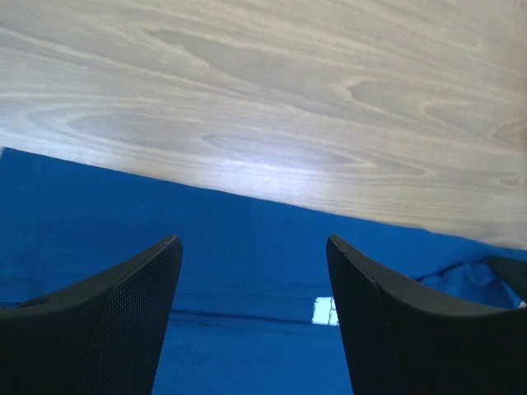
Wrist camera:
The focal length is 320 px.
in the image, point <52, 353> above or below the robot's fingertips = below
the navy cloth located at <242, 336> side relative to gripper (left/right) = left
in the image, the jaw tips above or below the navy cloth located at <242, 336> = above
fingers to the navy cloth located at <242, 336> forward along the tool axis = 9 mm
